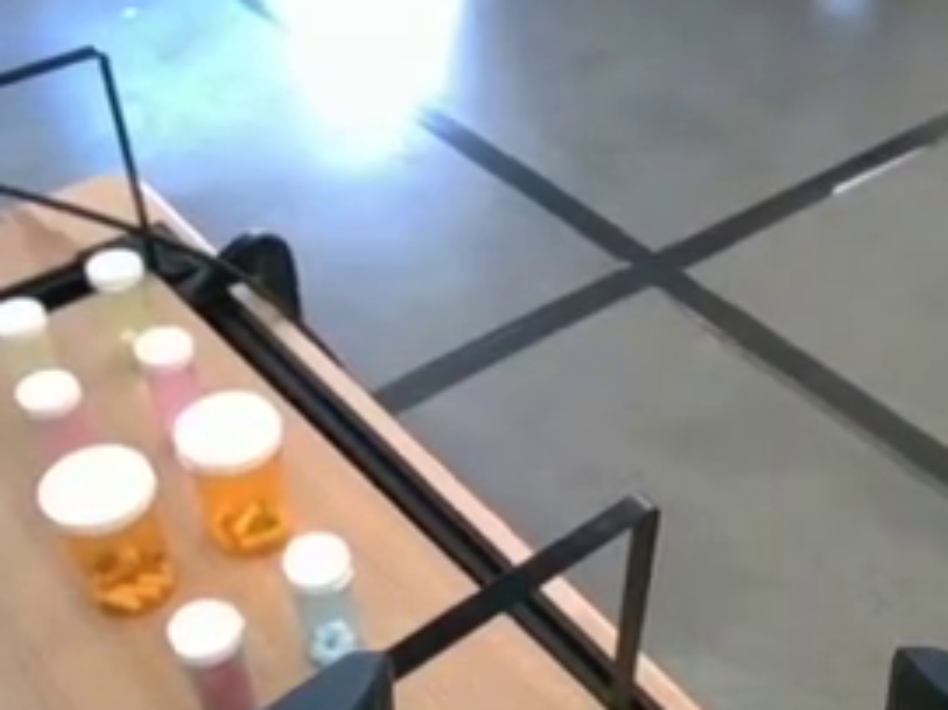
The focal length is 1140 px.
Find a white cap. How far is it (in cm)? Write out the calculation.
Pixel: (96, 487)
Edge pixels: (40, 489), (155, 489)
Apparent span = 155 − 40 = 115 px
Physical span ≈ 4.5 cm
Depth = focal length × physical span / apparent span = 1140 × 4.5 / 115 = 44.6 cm
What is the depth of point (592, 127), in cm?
255.8
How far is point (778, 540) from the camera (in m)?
1.72
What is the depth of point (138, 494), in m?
0.46
